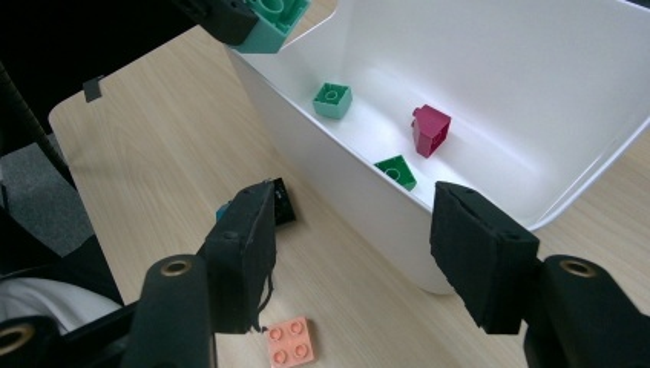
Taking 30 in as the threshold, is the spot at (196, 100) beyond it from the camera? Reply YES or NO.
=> NO.
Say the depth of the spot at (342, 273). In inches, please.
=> 11.2 in.
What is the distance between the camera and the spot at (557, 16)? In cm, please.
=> 22.2 cm.
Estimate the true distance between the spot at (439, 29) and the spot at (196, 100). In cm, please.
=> 29.1 cm.
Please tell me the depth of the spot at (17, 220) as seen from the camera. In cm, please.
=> 111.5 cm.
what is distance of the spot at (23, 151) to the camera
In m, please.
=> 1.278 m.
